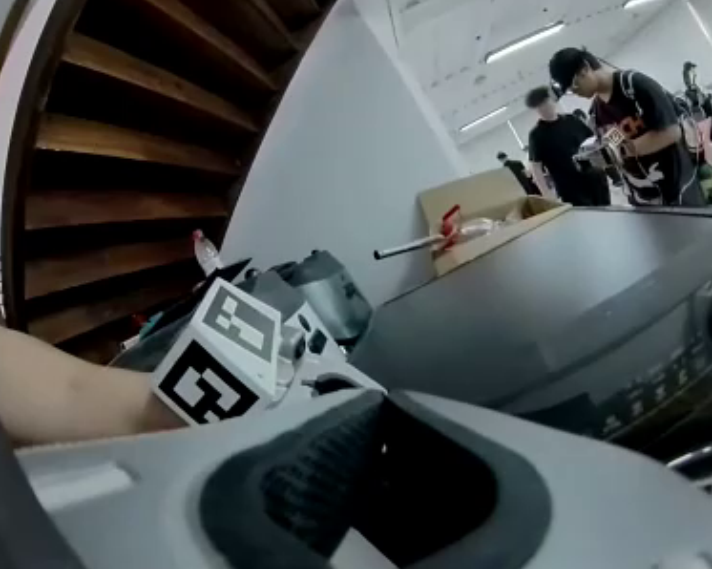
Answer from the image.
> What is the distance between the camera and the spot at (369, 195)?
166.1 centimetres
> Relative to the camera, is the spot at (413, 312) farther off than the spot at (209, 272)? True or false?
false
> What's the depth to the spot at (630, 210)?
38.6 centimetres
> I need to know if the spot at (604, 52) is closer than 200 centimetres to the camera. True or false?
false
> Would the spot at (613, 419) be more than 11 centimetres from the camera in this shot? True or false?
true
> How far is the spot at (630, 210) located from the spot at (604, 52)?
670.0 centimetres
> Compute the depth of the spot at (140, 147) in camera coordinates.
99.6 centimetres
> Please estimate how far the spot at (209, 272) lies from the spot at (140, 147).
72.2 centimetres
